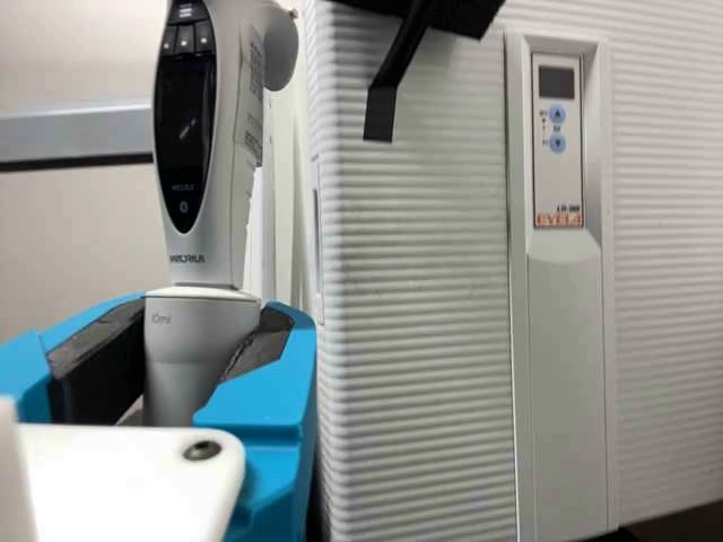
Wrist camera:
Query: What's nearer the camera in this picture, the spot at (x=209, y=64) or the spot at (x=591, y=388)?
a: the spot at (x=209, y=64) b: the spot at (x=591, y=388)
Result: a: the spot at (x=209, y=64)
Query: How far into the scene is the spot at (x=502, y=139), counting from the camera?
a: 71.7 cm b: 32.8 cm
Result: b: 32.8 cm
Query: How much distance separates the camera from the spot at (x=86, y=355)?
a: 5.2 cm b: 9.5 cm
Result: b: 9.5 cm
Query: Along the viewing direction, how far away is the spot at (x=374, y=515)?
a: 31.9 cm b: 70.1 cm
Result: a: 31.9 cm
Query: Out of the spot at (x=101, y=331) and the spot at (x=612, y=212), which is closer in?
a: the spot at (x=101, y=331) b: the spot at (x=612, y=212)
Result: a: the spot at (x=101, y=331)
